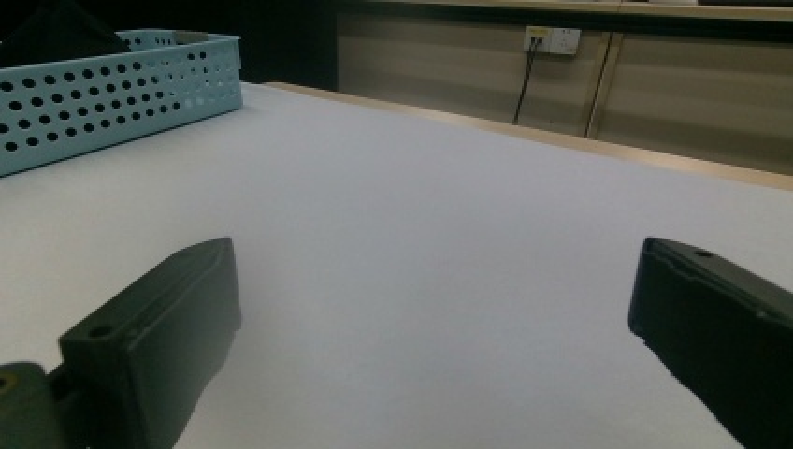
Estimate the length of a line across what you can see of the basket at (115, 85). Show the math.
Physical size ≈ 7.8 cm
Edges: (104, 56), (128, 138)
Size in the image = √((128 - 104)² + (138 - 56)²) = 85 px
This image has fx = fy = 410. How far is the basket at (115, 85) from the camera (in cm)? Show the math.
Depth = focal length · physical size / size in the image = 410 · 7.8 / 85 = 37.6 cm
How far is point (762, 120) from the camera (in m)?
1.20
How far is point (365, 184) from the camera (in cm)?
34.1
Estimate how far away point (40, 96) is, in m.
0.34
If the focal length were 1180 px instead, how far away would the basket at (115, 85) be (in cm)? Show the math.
Depth = focal length · physical size / size in the image = 1180 · 7.8 / 85 = 108.3 cm
